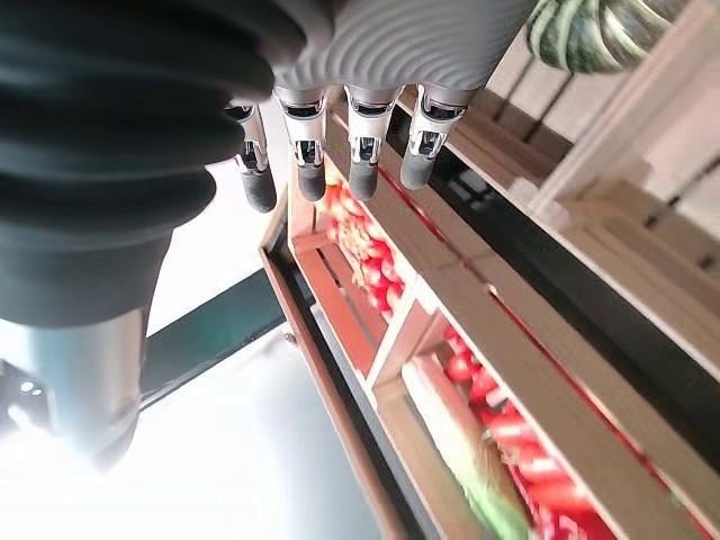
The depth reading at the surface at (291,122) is 14.1 centimetres.
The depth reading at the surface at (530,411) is 37.6 centimetres.
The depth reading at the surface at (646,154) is 42.8 centimetres.
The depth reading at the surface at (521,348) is 42.7 centimetres.
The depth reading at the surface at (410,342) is 60.0 centimetres.
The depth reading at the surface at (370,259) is 76.3 centimetres.
